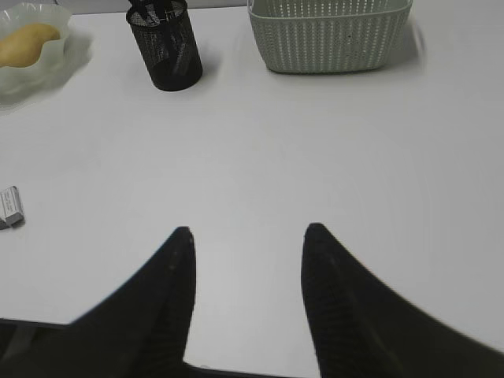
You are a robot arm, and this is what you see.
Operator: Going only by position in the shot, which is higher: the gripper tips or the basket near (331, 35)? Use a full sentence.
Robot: The basket near (331, 35) is higher in the shot.
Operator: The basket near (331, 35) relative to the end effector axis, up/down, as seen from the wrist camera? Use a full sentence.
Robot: In gripper coordinates, the vertical delta from the gripper's pointing axis to the basket is 3.3 cm up.
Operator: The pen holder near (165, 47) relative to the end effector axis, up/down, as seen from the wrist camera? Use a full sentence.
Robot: In gripper coordinates, the vertical delta from the gripper's pointing axis to the pen holder is 1.7 cm up.
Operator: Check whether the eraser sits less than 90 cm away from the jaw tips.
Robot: Yes
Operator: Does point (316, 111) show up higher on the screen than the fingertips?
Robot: Yes.
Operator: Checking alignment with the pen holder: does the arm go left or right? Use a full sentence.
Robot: For alignment with the pen holder, the direction of travel is left.
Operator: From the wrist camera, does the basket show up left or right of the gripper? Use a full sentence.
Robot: The lateral correction needed for the basket is to the right.
